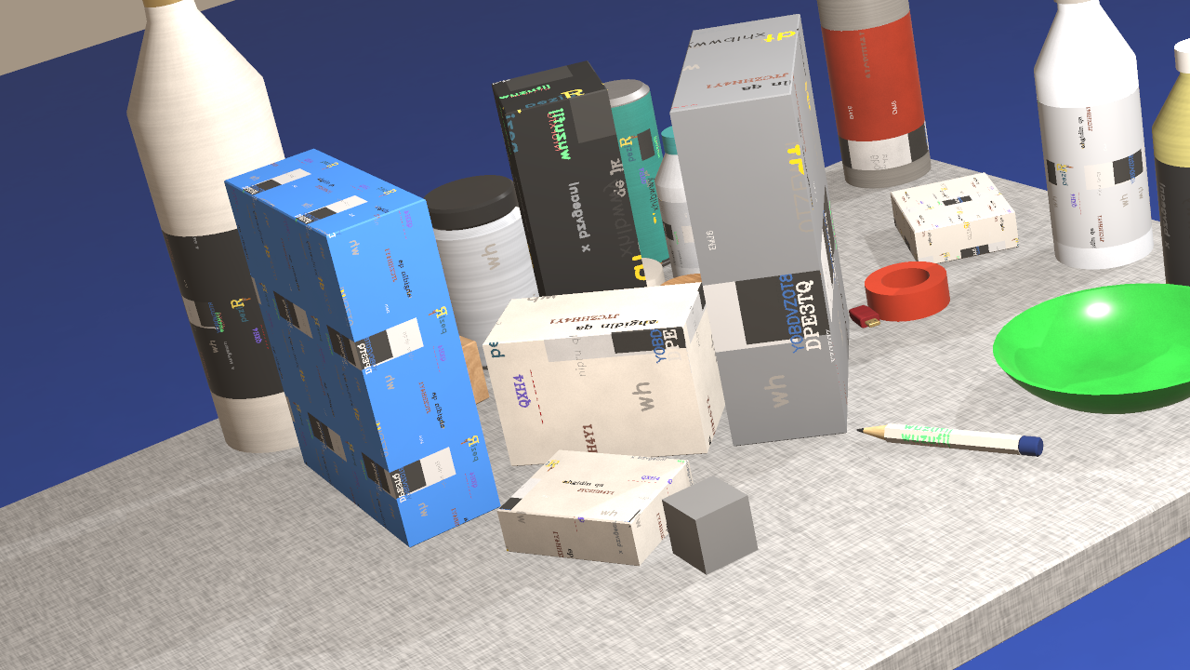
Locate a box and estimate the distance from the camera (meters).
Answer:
(606, 373), 1.199 meters

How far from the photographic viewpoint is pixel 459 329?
4.505 ft

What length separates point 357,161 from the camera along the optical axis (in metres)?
4.195

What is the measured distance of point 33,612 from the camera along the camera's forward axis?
3.912ft

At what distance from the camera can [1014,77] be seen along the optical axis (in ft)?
12.645

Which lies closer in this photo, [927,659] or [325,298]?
[927,659]

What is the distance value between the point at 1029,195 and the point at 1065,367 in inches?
11.71

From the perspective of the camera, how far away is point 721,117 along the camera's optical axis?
112.4cm

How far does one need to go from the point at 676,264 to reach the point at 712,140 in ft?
1.060

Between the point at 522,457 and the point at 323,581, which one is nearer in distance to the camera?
the point at 323,581

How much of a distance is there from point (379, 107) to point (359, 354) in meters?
3.464

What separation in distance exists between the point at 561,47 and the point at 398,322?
3.616m

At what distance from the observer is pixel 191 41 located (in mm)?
1246

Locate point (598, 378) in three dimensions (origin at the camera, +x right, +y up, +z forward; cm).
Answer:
(0.2, -2.6, 120.2)

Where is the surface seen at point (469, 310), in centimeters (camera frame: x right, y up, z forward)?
(-8.4, 1.7, 136.1)

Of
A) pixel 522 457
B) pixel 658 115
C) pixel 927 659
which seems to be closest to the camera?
pixel 927 659

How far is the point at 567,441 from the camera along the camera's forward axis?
1226mm

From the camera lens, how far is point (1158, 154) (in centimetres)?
122.6
